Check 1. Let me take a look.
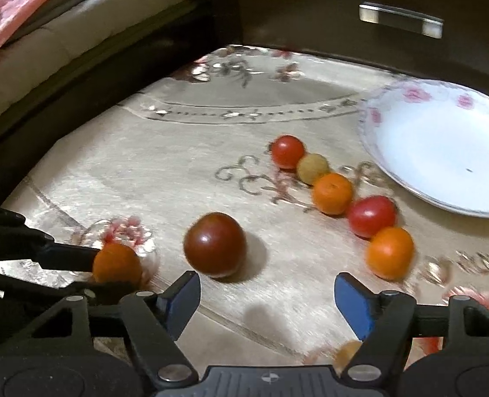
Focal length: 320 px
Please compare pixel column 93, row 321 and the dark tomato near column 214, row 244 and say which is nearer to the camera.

pixel column 93, row 321

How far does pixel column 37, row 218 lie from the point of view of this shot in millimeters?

261 mm

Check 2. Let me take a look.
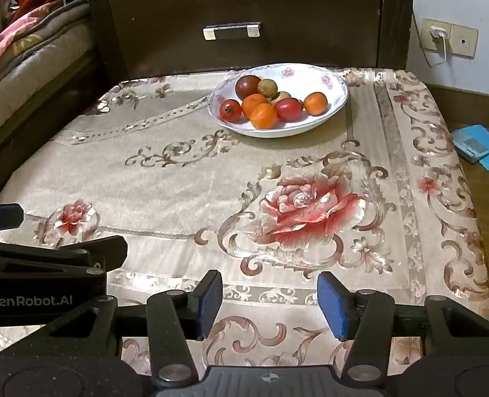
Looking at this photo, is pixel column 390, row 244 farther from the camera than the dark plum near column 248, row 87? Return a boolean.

false

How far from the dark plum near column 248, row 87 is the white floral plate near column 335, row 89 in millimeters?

115 mm

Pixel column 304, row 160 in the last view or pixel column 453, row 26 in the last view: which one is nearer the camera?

pixel column 304, row 160 in the last view

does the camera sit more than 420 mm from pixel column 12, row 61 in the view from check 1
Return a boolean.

false

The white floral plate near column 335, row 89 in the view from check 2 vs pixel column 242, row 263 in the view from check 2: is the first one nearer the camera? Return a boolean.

false

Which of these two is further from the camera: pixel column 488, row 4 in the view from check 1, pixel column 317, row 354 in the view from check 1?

pixel column 488, row 4 in the view from check 1

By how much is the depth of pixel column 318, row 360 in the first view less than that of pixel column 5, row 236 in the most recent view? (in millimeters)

158 mm

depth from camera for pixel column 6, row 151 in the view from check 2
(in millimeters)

379 mm

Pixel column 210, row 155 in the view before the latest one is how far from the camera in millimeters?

294 mm

